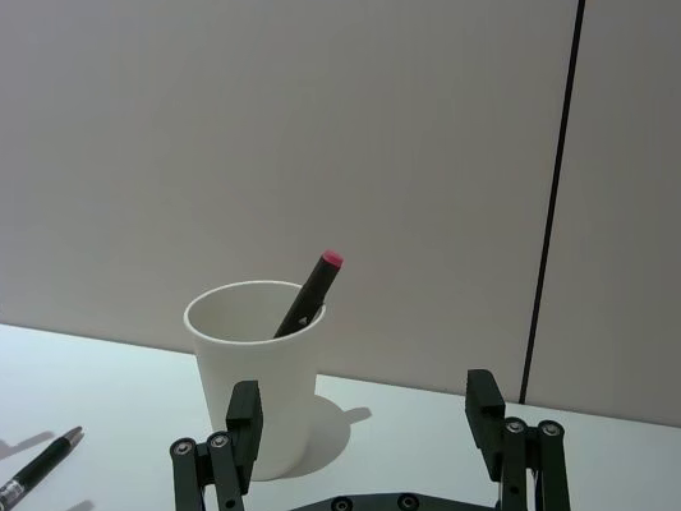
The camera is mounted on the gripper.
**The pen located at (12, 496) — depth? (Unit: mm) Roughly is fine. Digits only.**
323

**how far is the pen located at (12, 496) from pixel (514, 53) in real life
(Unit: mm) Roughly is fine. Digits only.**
428

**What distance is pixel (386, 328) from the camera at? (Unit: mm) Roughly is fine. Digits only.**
417

